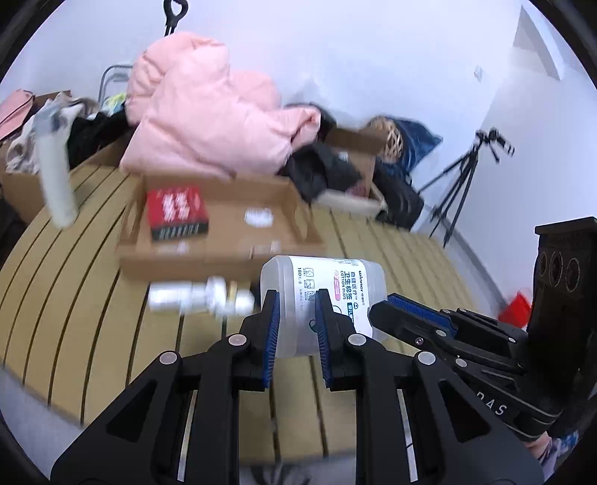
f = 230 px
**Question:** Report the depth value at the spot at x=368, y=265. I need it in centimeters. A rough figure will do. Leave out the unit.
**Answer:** 16

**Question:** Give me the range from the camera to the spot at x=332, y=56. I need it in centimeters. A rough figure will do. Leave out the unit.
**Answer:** 73

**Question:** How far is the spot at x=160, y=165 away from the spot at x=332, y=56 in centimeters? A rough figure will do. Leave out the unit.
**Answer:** 81

